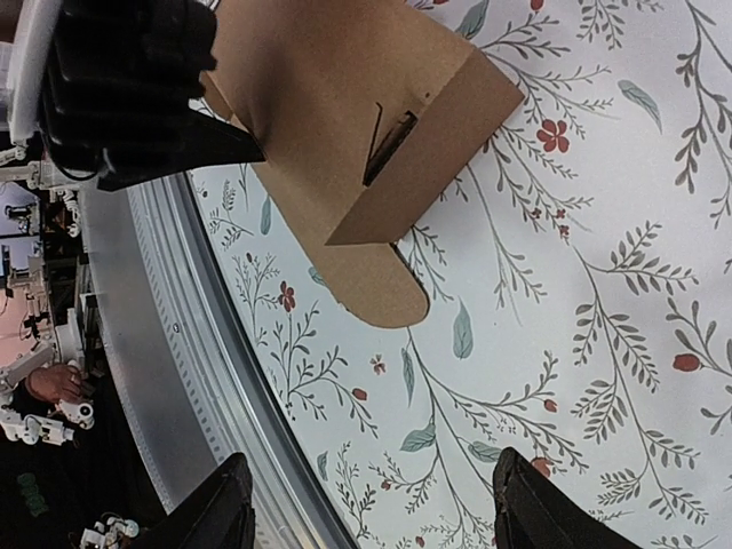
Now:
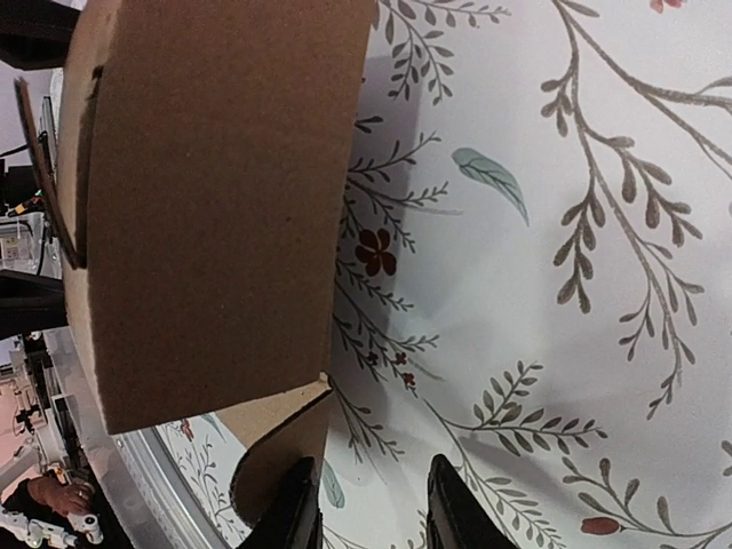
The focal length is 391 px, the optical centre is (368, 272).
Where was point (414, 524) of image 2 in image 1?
[537, 366]
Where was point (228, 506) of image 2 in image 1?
[314, 378]
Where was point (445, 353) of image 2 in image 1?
[596, 211]
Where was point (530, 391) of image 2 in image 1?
[652, 243]
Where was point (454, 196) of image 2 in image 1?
[616, 107]
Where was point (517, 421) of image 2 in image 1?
[640, 266]
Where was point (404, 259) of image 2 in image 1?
[575, 142]
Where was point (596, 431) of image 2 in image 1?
[692, 278]
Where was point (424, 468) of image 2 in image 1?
[561, 308]
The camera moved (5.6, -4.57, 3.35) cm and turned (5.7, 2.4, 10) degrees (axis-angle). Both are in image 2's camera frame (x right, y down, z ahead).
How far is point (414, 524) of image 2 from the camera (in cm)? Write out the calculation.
Match in image 1: (537, 366)
Lens distortion: too large to triangulate
Depth by eye: about 11.6 cm
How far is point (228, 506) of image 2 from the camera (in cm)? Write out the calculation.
Match in image 1: (314, 378)
Lens distortion: too large to triangulate
Depth by eye: about 19.9 cm
